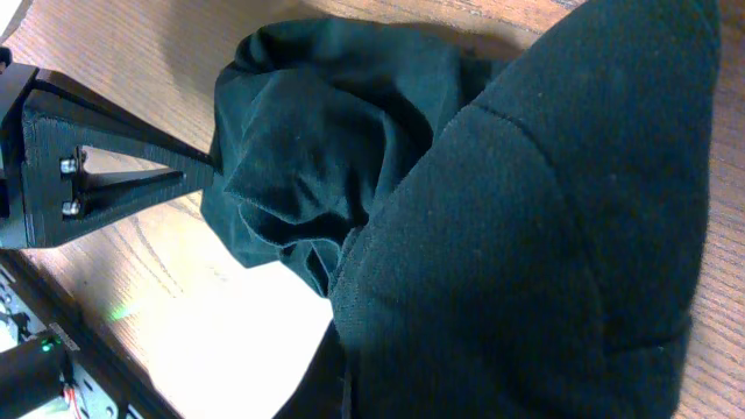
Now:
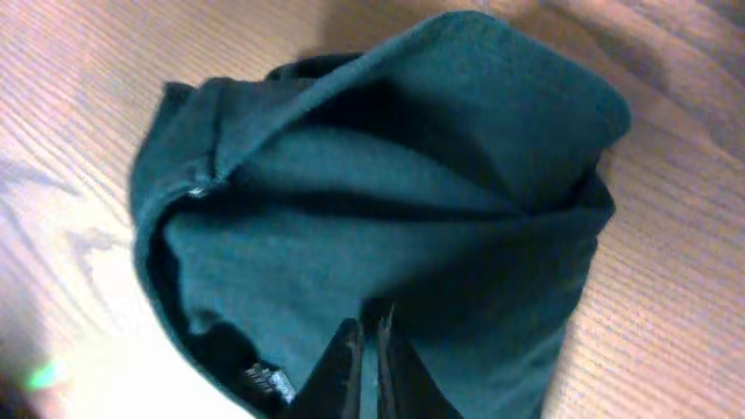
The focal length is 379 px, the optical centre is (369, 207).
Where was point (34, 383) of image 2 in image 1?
[114, 316]
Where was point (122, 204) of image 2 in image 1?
hidden
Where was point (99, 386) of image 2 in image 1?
[153, 314]
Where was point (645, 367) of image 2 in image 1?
hidden
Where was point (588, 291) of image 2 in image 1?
hidden
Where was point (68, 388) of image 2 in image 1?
[135, 317]
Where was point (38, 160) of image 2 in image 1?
hidden
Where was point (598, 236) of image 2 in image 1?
hidden
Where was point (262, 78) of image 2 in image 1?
[240, 41]
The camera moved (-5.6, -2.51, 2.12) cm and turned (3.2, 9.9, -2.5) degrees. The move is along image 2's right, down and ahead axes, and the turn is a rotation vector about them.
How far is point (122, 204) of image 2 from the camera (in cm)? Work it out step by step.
Match in image 1: hidden, so can't triangulate
Depth ≈ 23.3 cm
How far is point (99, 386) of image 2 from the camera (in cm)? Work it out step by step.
Match in image 1: (153, 314)
Lens distortion: small
Without the rotation = (153, 314) rotated by (-3.2, -9.9, 2.5) degrees = (44, 340)
Disparity in x = 44 - 99 = -55 px
Pixels from centre = 44 - 369 = -325 px
Depth = (focal length · move right - pixels from centre · move ahead) / disparity = (379 · (-5.6) - (-325) · 2.12) / (-55) = (-2122.4 - (-689)) / (-55) = -1433.4 / (-55) = 26.1 cm
